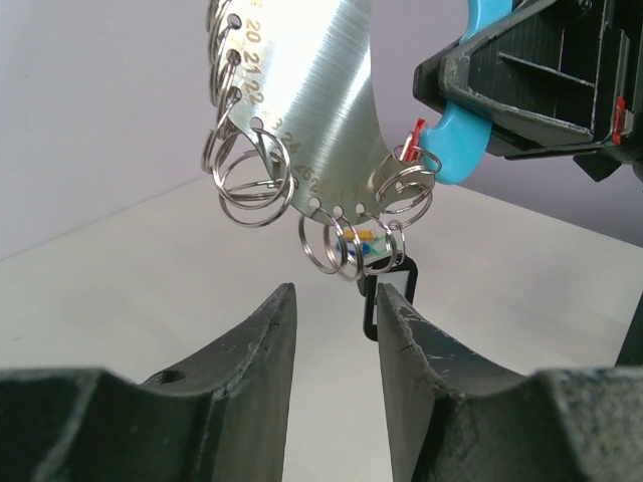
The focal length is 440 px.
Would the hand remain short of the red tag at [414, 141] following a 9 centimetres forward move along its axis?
no
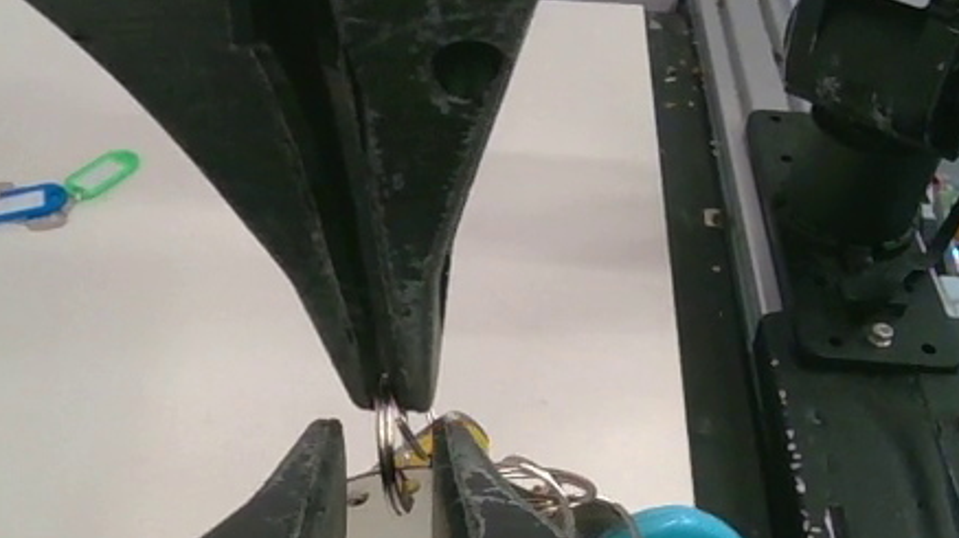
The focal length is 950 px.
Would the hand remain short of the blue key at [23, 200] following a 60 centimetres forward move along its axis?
no
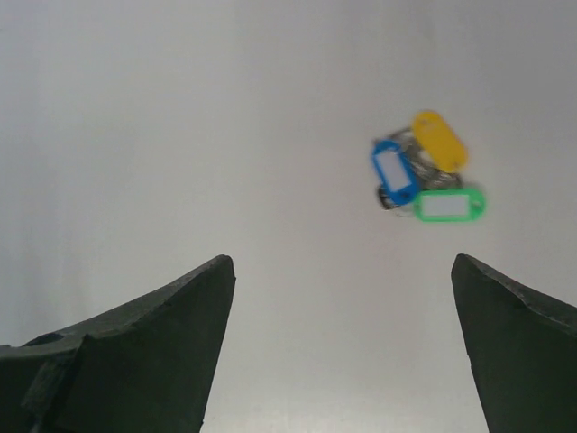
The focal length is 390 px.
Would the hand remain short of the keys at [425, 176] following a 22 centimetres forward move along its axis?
no
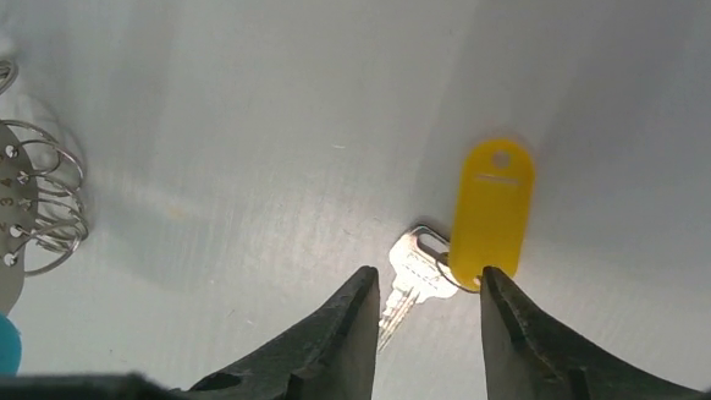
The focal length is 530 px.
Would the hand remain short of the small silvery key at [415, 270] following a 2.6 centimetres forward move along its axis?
no
